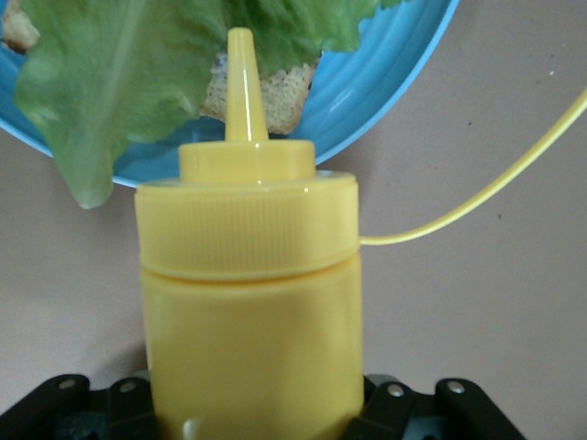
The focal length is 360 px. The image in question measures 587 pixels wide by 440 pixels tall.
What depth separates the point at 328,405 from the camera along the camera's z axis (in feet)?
0.272

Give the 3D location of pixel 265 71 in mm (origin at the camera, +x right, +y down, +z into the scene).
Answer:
(-12, -59, 139)

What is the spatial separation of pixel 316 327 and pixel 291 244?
1.9 cm

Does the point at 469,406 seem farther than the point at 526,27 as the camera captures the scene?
No

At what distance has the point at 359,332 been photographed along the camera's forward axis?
9.6 centimetres

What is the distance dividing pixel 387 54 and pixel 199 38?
74 mm

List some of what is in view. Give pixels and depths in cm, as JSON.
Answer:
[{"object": "bottle", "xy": [249, 302], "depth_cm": 6.8}]

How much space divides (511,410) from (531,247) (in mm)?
193

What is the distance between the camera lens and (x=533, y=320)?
0.261 metres

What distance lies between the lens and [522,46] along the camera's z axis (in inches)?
6.32

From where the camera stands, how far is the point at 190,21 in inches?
4.61

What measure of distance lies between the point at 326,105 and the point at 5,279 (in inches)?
7.87

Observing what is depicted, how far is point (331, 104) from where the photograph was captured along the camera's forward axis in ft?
0.501

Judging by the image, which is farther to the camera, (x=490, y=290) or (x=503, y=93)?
(x=490, y=290)

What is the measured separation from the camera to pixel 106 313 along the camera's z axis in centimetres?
21.7

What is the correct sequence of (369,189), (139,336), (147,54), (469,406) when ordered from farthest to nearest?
(139,336), (369,189), (147,54), (469,406)

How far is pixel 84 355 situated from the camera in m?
0.233

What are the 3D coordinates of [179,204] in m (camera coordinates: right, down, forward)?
(-0.022, -0.003, 0.067)
